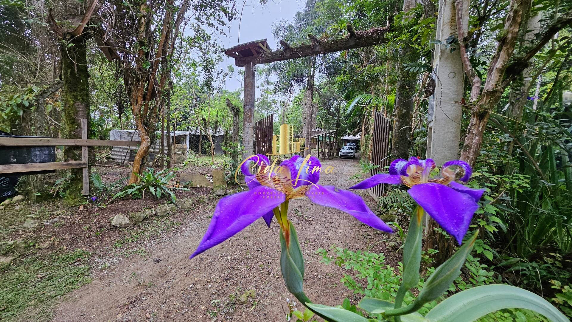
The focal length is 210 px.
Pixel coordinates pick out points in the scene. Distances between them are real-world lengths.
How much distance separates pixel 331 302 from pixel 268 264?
31.9 inches

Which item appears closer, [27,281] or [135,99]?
[27,281]

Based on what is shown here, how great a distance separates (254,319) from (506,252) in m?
2.10

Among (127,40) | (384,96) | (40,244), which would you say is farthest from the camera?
(384,96)

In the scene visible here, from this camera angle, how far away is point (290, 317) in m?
1.00

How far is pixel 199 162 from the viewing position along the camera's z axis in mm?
9898

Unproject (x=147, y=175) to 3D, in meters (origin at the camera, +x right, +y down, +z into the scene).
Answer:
(-2.64, 0.27, 3.96)

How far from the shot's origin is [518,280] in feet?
5.10

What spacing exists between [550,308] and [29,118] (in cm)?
672

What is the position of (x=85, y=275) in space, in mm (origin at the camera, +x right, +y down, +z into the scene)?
(-2084, 1190, 2158)

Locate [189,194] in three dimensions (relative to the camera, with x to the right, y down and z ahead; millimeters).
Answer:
(-2089, 722, 4520)

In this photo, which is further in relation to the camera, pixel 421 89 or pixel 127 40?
pixel 127 40

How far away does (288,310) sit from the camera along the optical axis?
165 centimetres

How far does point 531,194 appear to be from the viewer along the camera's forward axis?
5.57 feet

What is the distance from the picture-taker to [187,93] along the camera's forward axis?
10.9 m

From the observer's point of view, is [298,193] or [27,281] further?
[27,281]

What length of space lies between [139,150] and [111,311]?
10.3ft

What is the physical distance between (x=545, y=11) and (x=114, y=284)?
4.58m

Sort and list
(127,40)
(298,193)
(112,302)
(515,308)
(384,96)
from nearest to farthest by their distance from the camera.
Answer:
(298,193), (515,308), (112,302), (127,40), (384,96)

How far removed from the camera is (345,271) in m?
2.06

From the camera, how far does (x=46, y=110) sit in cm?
374

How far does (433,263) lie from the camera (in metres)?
1.77

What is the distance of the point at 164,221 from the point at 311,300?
2.82m
